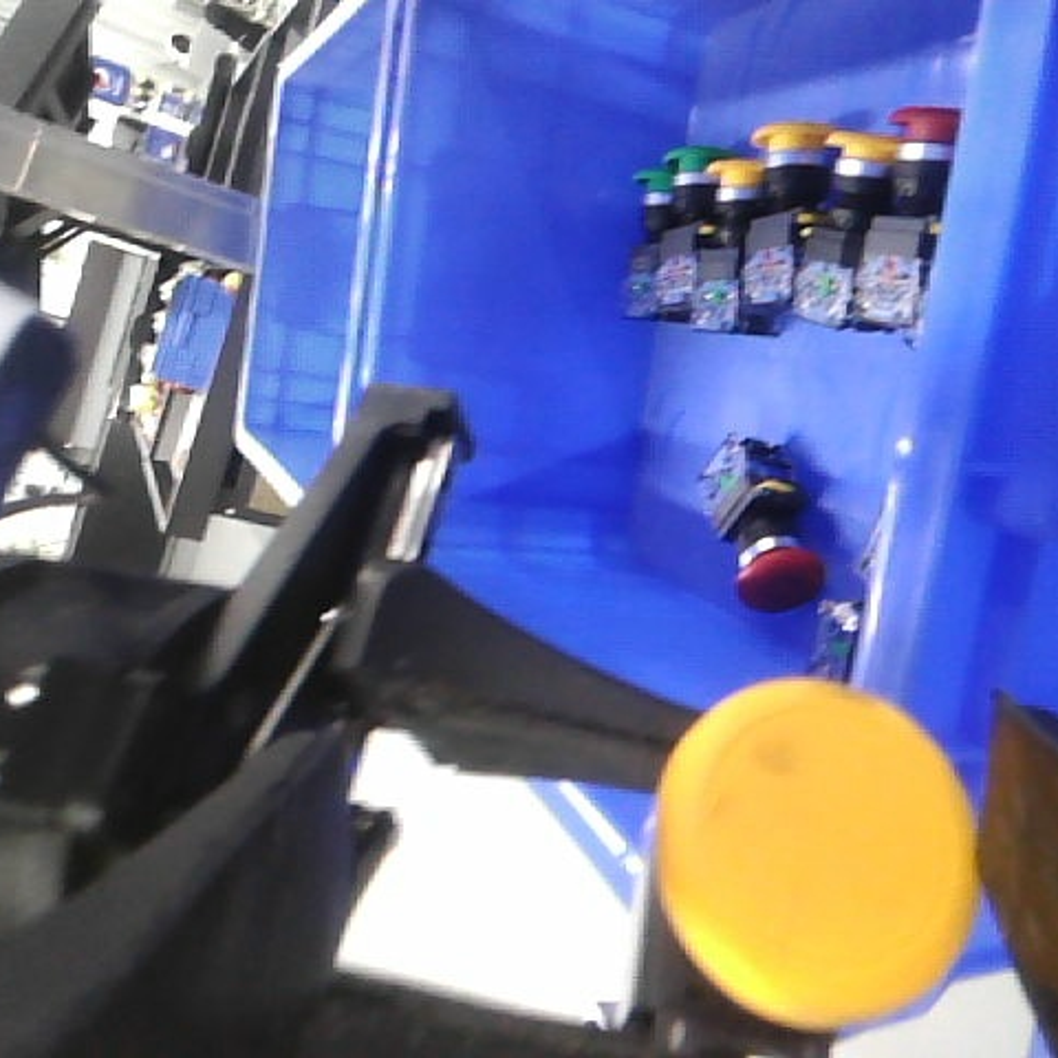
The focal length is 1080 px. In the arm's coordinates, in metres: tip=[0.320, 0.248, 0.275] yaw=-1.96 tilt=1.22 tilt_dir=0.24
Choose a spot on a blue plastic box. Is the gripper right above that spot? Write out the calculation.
Blue plastic box: at (1026, 417)
Where the gripper would land: (665, 799)
Gap right in the image ≈ -0.002 m
Gap up in the image ≈ 0.076 m
Image right, in the arm's axes = (cos(yaw), sin(yaw)) = (cos(-1.96), sin(-1.96)) = (-0.379, -0.925)
Image up, in the arm's axes = (-sin(yaw), cos(yaw)) = (0.925, -0.379)
Move = gap right × image right + gap up × image up = -0.002 × (-0.379, -0.925) + 0.076 × (0.925, -0.379) = (0.071, -0.027) m
New position = tip + move = (0.320, 0.248) + (0.071, -0.027) = (0.391, 0.221) m
Distance to move = √(0.071² + (-0.027)²) = 0.076 m
Lined up (within 0.02 m)? 0.076 ≥ 0.02, so no
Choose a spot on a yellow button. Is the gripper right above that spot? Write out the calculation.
Yellow button: at (814, 832)
Where the gripper would land: (665, 799)
Gap right in the image ≈ 0.012 m
Gap up in the image ≈ -0.006 m
Image right, in the arm's axes = (cos(yaw), sin(yaw)) = (cos(-1.96), sin(-1.96)) = (-0.379, -0.925)
Image up, in the arm's axes = (-sin(yaw), cos(yaw)) = (0.925, -0.379)
Move = gap right × image right + gap up × image up = 0.012 × (-0.379, -0.925) + (-0.006) × (0.925, -0.379) = (-0.010, -0.009) m
New position = tip + move = (0.320, 0.248) + (-0.010, -0.009) = (0.310, 0.239) m
Distance to move = √((-0.010)² + (-0.009)²) = 0.013 m
Lined up (within 0.02 m)? 0.013 < 0.02, so yes
